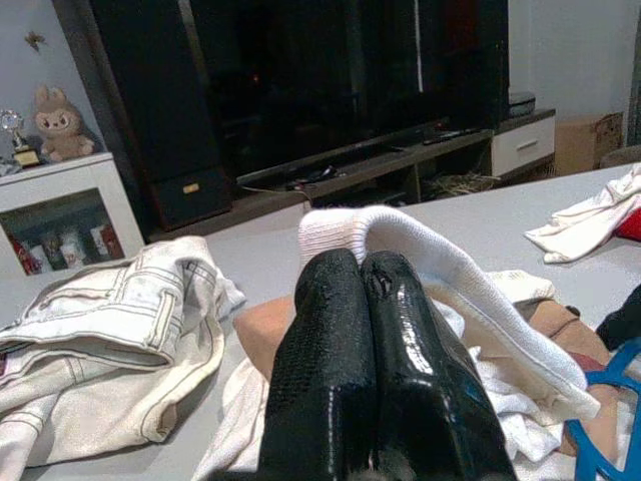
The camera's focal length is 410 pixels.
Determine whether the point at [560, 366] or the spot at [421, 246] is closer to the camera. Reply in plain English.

That's the spot at [421, 246].

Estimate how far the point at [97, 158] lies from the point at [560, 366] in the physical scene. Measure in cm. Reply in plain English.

approx 117.1 centimeters

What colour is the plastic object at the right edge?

The plastic object is blue.

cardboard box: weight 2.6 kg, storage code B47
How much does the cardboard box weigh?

The cardboard box weighs 2.6 kg.

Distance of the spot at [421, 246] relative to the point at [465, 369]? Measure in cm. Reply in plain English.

Somewhere around 6.0 centimeters.

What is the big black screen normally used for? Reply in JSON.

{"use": "watching shows and videos"}

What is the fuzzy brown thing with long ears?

A plush toy

